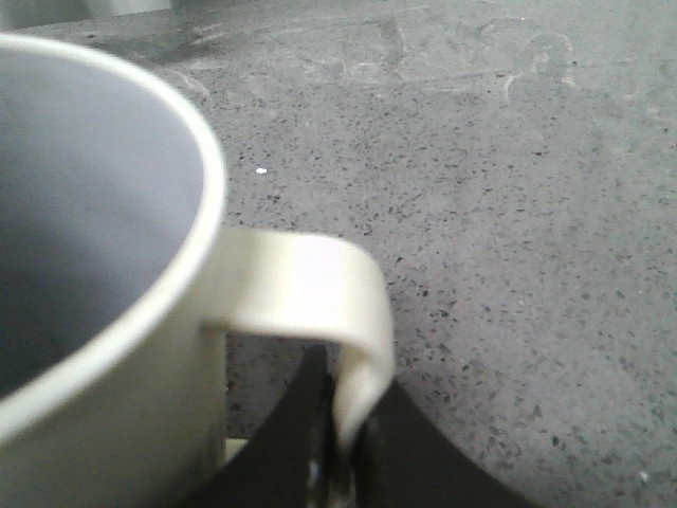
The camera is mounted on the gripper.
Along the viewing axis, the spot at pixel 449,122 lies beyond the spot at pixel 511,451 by 125 mm.
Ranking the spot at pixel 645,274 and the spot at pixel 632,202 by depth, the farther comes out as the spot at pixel 632,202.
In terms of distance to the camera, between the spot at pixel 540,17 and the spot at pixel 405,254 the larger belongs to the spot at pixel 540,17.
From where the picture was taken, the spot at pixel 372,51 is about 327 mm away.
